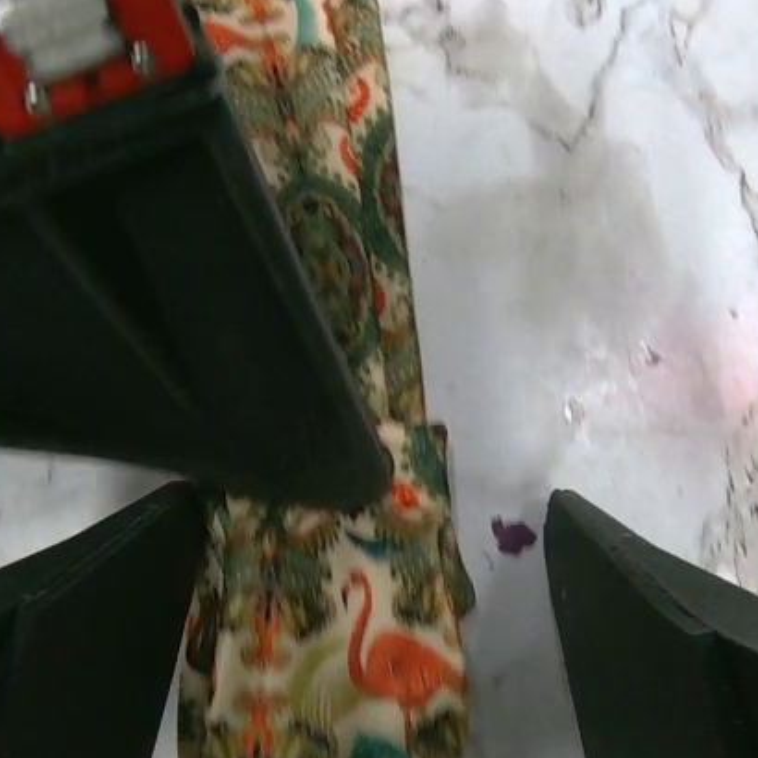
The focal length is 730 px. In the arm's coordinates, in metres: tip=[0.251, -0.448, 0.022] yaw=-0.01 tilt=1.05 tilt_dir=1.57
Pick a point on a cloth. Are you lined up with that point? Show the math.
Cloth: pixel (324, 664)
Going straight down, the gripper lands at: (365, 510)
Error right in the picture ≈ -0.007 m
Error up in the picture ≈ -0.029 m
Picture right, in the arm's axes = (cos(yaw), sin(yaw)) = (cos(-0.01), sin(-0.01)) = (1.000, -0.010)
Picture up, in the arm's axes = (-sin(yaw), cos(yaw)) = (0.010, 1.000)
Move = error right × picture right + error up × picture up = -0.007 × (1.000, -0.010) + (-0.029) × (0.010, 1.000) = (-0.007, -0.029) m
Goal = tip + move = (0.251, -0.448) + (-0.007, -0.029) = (0.244, -0.477) m
Length of the move = √((-0.007)² + (-0.029)²) = 0.030 m
Lined up (within 0.02 m)? 0.030 ≥ 0.02, so no
